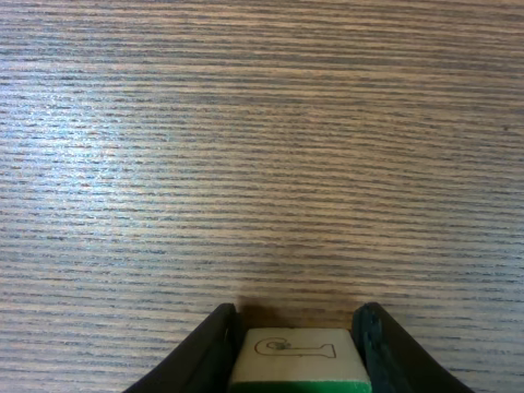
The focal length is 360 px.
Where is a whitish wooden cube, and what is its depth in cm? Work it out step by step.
Location: (305, 360)
Opposite edges: (237, 360), (360, 360)
Apparent size = 360 − 237 = 123 px
Actual size ≈ 2.8 cm
Depth = focal length × actual size ÷ apparent size = 360 × 2.8 ÷ 123 = 8.2 cm
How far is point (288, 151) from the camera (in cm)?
10.5
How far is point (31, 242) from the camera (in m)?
0.103
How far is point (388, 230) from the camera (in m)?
0.105
